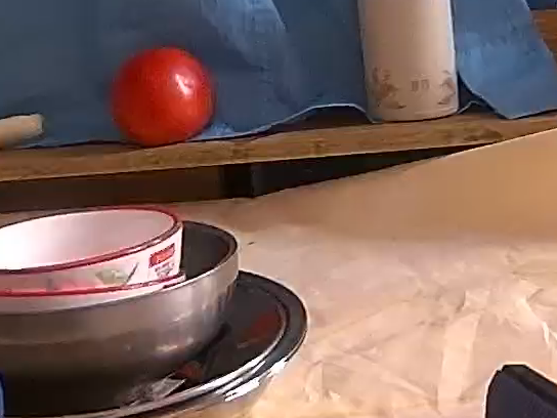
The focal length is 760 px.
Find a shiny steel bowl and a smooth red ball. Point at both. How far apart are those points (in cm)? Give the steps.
Shiny steel bowl: at (106, 346), depth ≈ 24.0 cm
Smooth red ball: at (163, 97), depth ≈ 50.4 cm
Gap across the image ≈ 11.1 cm
Depth gap = 50.4 - 24.0 = 26.4 cm
Straight-line distance = √(gap across the image² + depth gap²) = √(11.1² + 26.4²) = 28.6 cm
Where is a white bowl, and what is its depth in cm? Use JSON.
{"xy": [129, 263], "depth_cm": 24.9}
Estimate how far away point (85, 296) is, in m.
0.241
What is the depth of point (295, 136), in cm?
50.4
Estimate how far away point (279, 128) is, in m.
0.529
